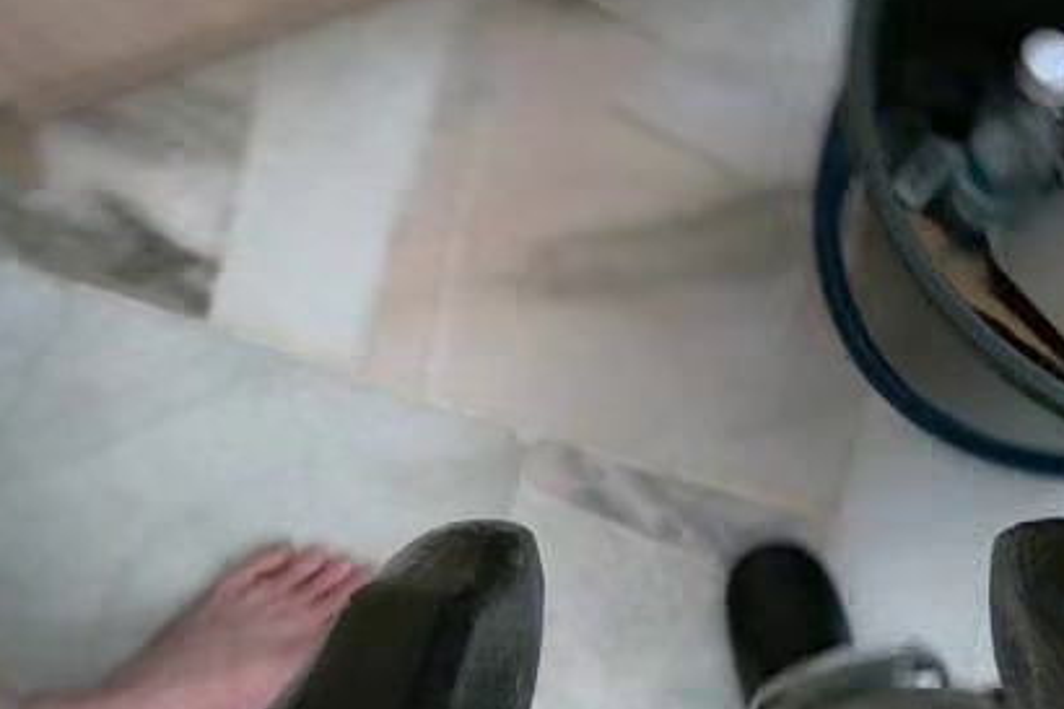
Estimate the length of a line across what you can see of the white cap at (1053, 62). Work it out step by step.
Physical size ~ 3.7 cm
Edge pixels: (1053, 29), (1053, 107)
Size in the image = 107 - 29 = 78 px
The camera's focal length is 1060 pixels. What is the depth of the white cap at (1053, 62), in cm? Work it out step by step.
Distance from the camera = focal length * physical size / size in the image = 1060 * 3.7 / 78 = 50.3 cm
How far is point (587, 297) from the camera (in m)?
0.650
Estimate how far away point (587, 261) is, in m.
0.653
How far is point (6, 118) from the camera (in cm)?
68.5
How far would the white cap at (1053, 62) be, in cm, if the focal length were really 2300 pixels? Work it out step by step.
Distance from the camera = focal length * physical size / size in the image = 2300 * 3.7 / 78 = 109.1 cm
